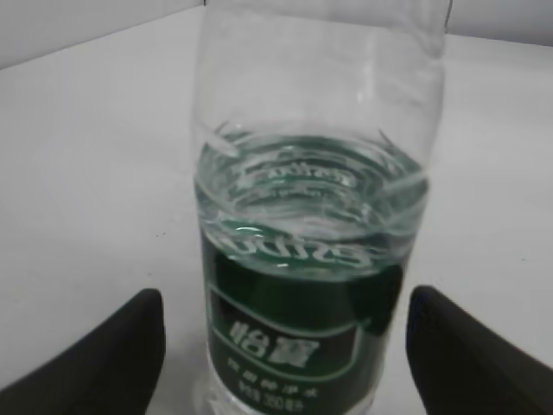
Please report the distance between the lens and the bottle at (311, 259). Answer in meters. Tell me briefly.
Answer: About 0.093 meters from the camera.
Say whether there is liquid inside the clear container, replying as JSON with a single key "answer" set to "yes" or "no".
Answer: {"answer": "yes"}
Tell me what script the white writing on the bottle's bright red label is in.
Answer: The label is dark green rather than bright red, and its white writing includes Chinese characters and Latin letters.
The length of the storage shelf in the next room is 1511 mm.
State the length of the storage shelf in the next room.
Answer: The storage shelf in the next room is 1511 mm long.
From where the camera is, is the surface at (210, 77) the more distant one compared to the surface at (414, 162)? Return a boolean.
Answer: true
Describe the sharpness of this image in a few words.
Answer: Soft and slightly blurry.
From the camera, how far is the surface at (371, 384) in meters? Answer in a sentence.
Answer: It's 0.128 meters away.
